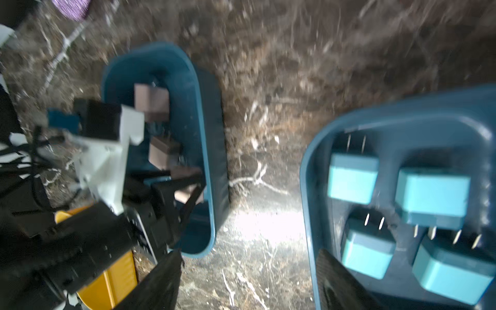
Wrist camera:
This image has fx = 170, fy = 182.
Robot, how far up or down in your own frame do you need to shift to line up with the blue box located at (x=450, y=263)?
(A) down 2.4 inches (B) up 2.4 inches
A
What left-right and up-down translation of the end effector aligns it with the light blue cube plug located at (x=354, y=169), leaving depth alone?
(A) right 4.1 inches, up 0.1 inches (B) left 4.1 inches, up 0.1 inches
A
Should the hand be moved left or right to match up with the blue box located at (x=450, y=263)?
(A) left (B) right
B
